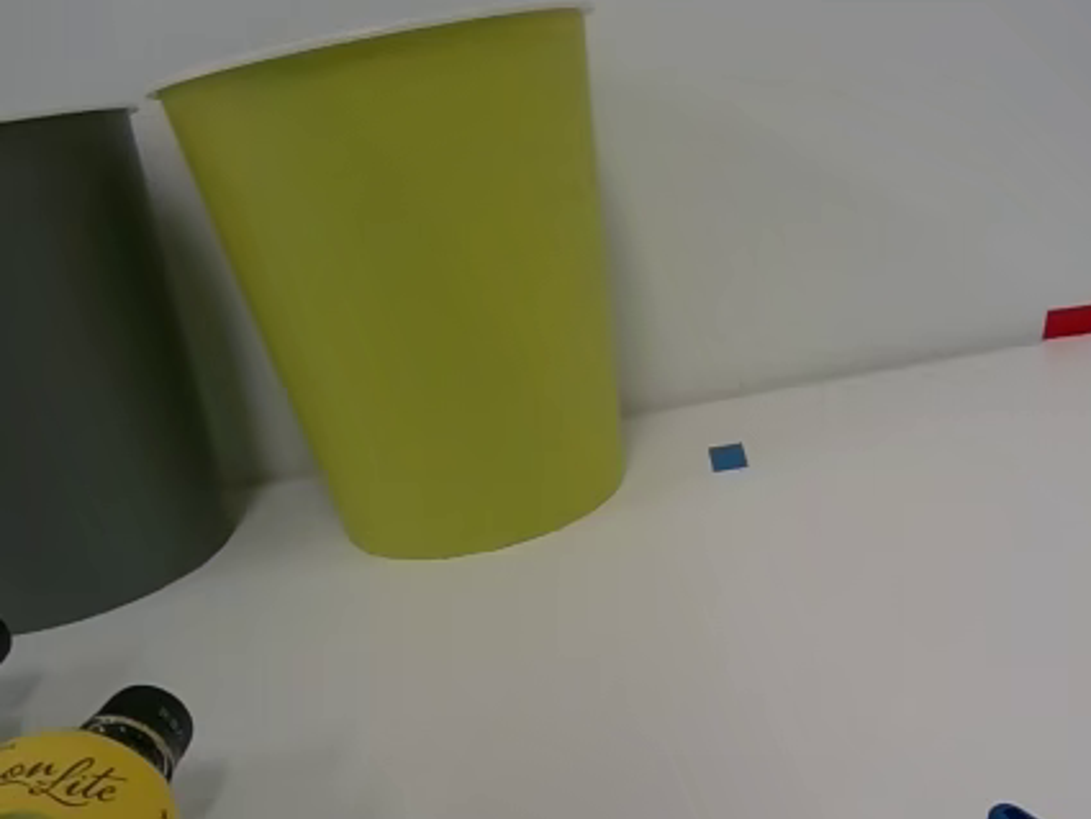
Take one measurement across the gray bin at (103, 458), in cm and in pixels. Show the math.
True span ~ 24.3 cm
Edges: (115, 111), (115, 604)
Span in the image = 604 - 111 = 493 px
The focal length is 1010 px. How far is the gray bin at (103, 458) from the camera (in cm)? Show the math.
Depth = focal length * true span / span in the image = 1010 * 24.3 / 493 = 49.8 cm
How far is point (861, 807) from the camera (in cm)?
28.6
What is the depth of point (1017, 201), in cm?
60.8
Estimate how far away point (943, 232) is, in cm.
61.5
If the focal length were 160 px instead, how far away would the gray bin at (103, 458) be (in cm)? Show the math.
Depth = focal length * true span / span in the image = 160 * 24.3 / 493 = 7.9 cm
